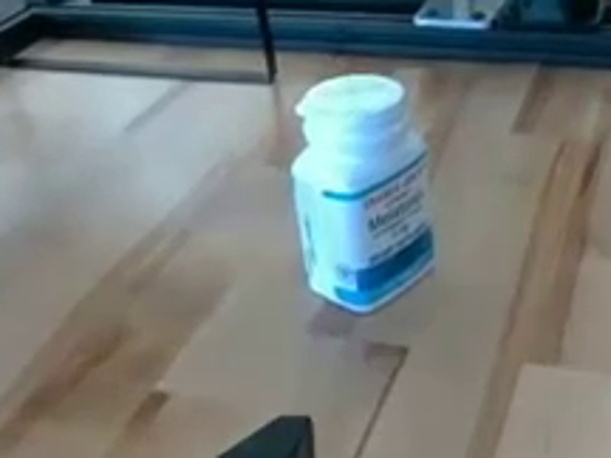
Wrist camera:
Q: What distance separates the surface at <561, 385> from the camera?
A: 31.6cm
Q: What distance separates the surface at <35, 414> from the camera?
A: 34.4cm
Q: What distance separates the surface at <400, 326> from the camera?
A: 35.7cm
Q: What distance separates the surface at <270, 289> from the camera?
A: 39.2cm
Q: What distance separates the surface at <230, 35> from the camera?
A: 63.3cm
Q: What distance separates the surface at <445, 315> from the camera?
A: 36.0cm
